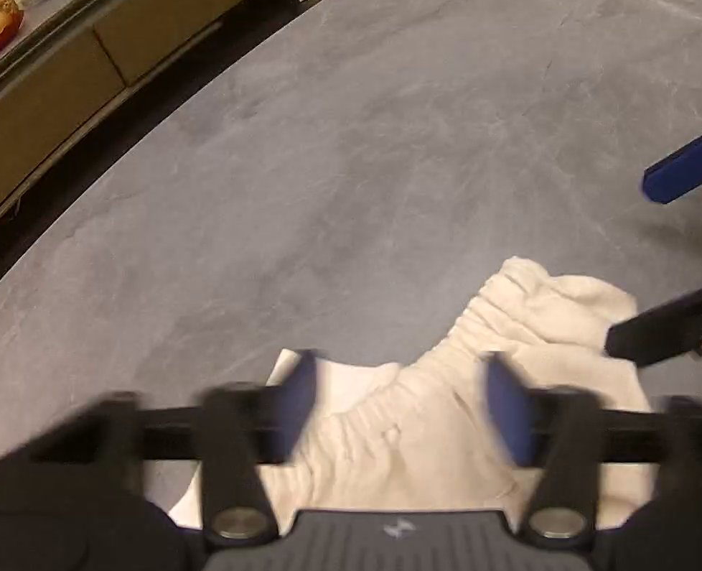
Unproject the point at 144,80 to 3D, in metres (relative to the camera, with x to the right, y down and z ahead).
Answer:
(-0.495, -0.467, 1.127)

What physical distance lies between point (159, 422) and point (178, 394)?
5.78 inches

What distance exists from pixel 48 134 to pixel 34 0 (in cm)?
40.6

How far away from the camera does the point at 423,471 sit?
0.538 feet

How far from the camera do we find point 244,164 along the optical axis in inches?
12.28

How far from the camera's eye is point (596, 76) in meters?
0.267

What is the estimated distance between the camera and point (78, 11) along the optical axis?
0.958 m

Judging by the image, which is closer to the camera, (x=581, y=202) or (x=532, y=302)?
(x=532, y=302)

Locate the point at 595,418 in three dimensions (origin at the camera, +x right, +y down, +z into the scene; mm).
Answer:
(42, 24, 86)

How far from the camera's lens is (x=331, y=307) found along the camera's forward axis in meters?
0.231

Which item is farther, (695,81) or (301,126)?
(301,126)

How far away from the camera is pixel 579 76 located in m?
0.270

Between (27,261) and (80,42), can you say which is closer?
(27,261)

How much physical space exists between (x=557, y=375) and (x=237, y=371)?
131mm

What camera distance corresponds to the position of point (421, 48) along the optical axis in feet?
1.093

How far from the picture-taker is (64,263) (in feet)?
1.040

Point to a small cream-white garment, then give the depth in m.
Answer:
(511,328), 0.188 m

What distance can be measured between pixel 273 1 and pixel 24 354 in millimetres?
1356
